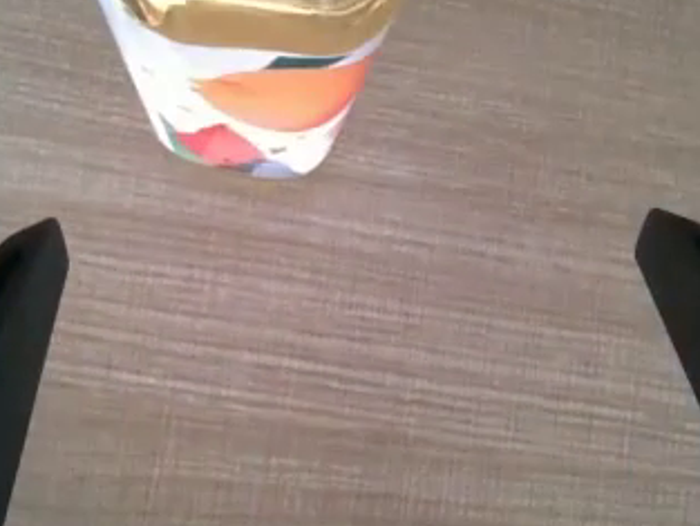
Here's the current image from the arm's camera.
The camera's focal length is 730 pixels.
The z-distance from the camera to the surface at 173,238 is 9.6 inches.
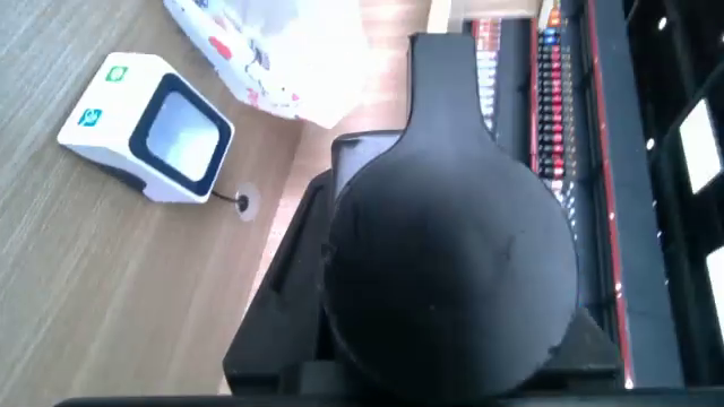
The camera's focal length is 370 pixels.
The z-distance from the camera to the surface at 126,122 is 11.2 inches.
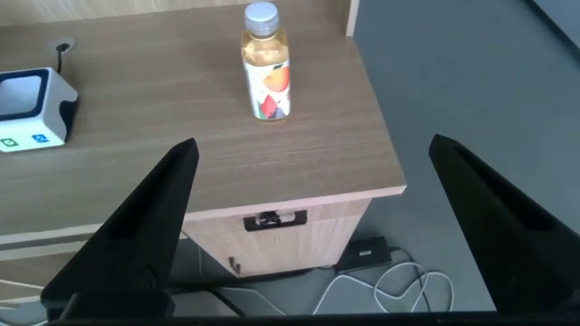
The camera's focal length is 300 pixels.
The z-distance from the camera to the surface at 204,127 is 19.2 inches.
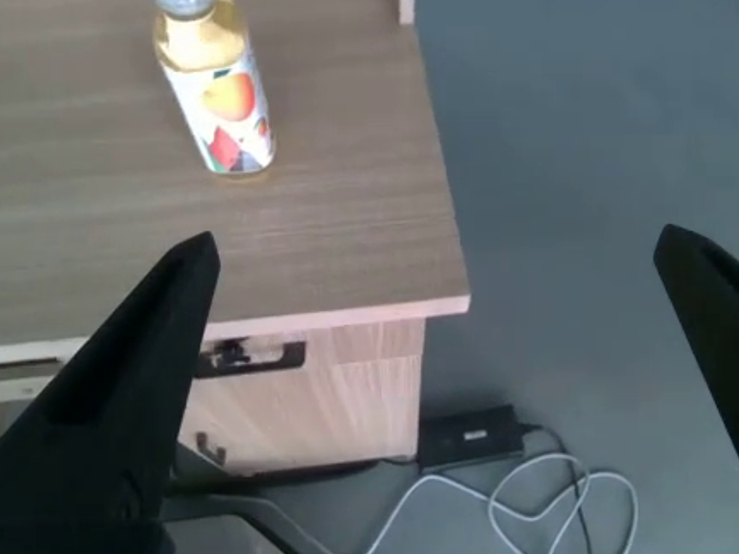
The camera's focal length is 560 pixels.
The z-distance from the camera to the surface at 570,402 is 45.1 inches.
